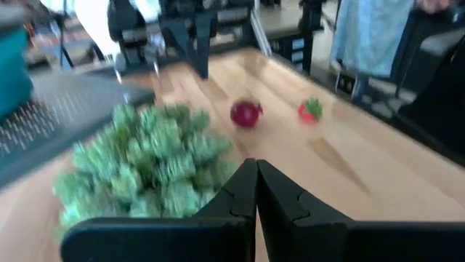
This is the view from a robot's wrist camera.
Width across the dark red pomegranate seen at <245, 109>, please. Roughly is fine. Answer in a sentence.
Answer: To fit around the dark red pomegranate seen at <245, 109>, the fingers should spread 48 mm.
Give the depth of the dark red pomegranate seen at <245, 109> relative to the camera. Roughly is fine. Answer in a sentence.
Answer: From the viewpoint of this photo, the dark red pomegranate seen at <245, 109> is 400 mm away.
